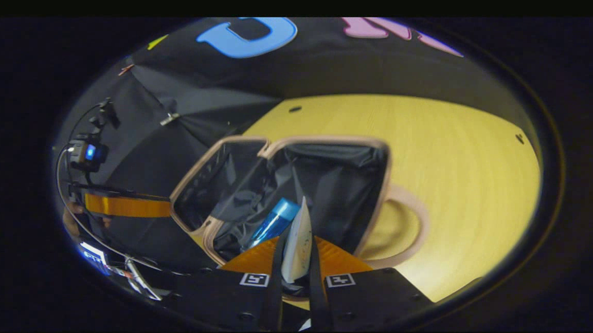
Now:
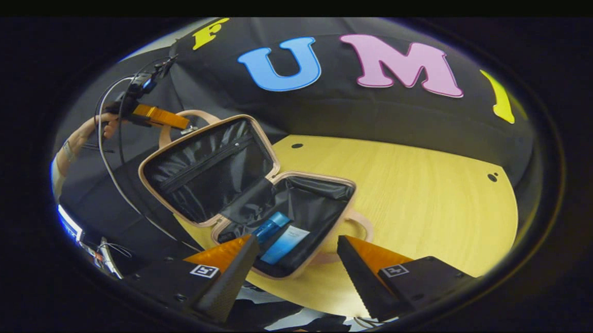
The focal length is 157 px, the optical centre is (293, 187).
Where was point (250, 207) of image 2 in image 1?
[244, 197]
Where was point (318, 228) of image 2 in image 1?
[345, 215]
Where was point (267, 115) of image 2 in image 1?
[250, 84]
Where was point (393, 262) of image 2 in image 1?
on the gripper
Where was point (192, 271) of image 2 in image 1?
on the gripper
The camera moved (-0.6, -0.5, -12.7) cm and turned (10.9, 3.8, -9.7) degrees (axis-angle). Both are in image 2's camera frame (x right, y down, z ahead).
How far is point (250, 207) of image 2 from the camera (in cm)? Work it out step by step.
Same point in image 1: (244, 197)
Lens distortion: small
Corrected for the turn = (244, 197) rotated by (-10.9, -3.8, 9.7) degrees = (227, 218)
Disparity in x = 227 - 250 = -23 px
Pixels from centre = 227 - 293 = -66 px
Depth = (focal length · move right - pixels from centre · move ahead) / disparity = (157 · (-0.6) - (-66) · (-12.7)) / (-23) = (-94.2 - 838.2) / (-23) = -932.4 / (-23) = 40.5 cm
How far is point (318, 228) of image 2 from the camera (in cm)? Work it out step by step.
Same point in image 1: (345, 215)
Lens distortion: too large to triangulate
Depth by eye ≈ 34.5 cm
